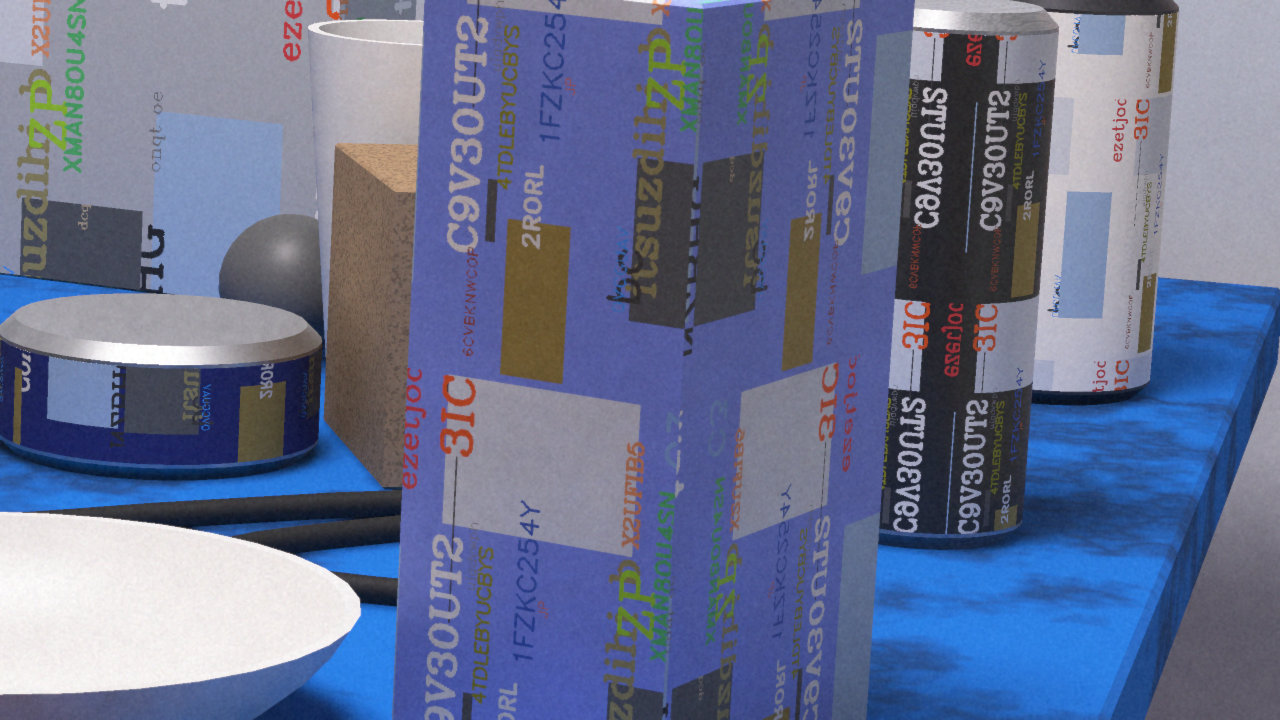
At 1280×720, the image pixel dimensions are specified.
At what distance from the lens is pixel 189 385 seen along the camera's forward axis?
1.019 m

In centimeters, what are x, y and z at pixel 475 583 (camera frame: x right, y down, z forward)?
(-3.1, 4.3, 76.6)

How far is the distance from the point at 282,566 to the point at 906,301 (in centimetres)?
21.4

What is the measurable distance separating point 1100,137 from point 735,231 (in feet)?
1.458

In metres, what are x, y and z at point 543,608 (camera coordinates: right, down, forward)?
(-0.018, 0.047, 0.759)

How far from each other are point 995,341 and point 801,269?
0.219 metres

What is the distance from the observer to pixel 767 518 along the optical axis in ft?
2.554

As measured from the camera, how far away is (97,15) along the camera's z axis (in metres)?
1.287

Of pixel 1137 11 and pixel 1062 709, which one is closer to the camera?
pixel 1062 709

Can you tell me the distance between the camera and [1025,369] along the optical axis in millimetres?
999

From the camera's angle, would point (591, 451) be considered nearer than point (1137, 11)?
Yes

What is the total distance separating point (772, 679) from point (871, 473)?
0.053m

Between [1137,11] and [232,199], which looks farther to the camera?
[232,199]

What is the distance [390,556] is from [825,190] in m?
0.217

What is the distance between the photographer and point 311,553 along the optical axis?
3.141 ft

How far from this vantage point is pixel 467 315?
2.488 ft

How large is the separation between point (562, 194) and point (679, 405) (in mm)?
45

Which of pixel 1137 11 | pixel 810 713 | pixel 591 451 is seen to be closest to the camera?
pixel 591 451

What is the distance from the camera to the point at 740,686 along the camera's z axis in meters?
0.778

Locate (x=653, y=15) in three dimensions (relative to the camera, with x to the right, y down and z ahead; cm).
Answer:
(0.2, -6.3, 73.0)

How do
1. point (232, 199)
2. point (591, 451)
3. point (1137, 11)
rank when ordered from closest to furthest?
1. point (591, 451)
2. point (1137, 11)
3. point (232, 199)

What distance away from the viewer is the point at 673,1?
0.729 meters

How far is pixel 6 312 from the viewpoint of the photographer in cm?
124.9
